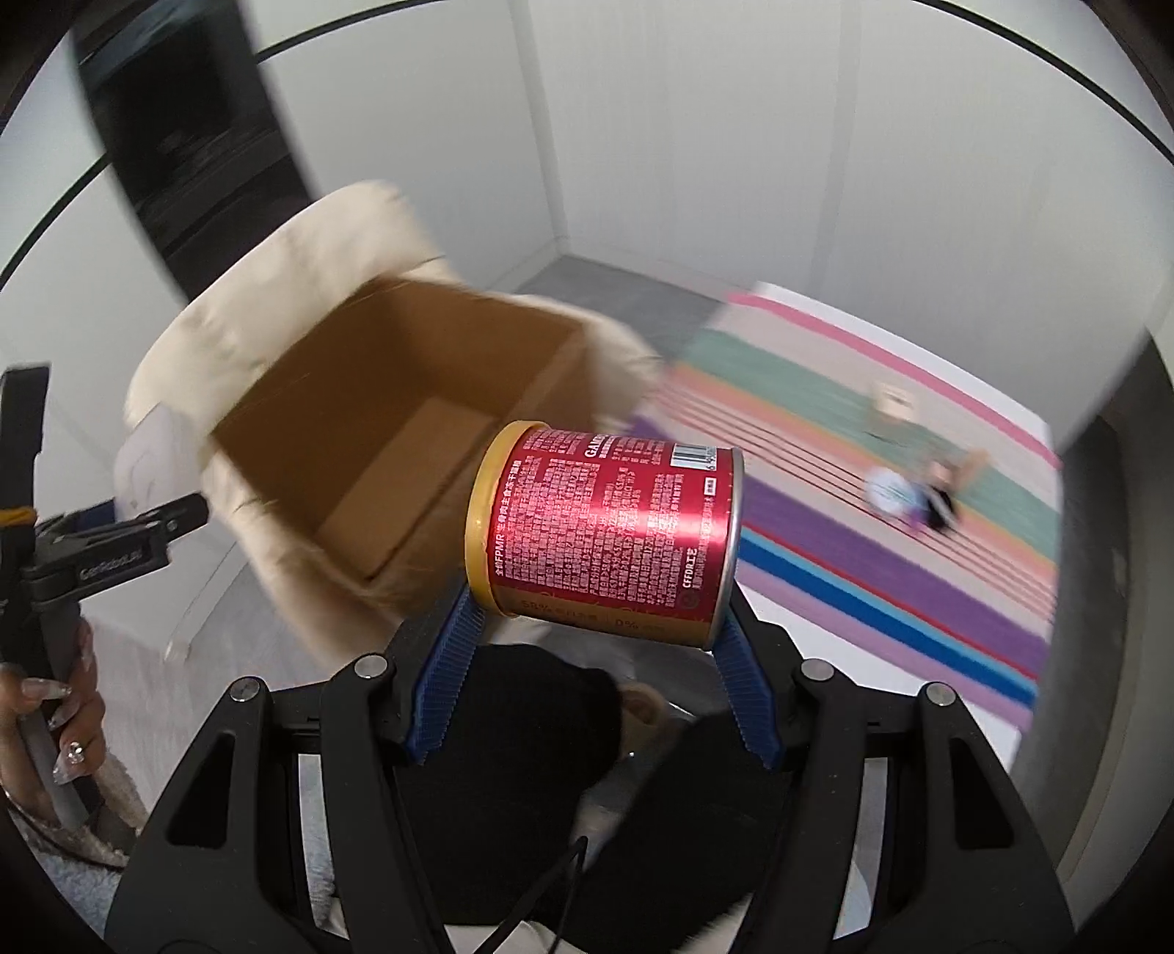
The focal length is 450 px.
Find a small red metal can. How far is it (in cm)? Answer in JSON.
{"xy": [593, 531], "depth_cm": 9.4}
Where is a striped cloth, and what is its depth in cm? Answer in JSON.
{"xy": [780, 376], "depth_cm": 52.8}
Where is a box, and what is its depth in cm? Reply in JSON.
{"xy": [365, 435], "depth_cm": 54.3}
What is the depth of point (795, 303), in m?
0.606
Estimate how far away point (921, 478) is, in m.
0.414
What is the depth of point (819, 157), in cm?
75.1
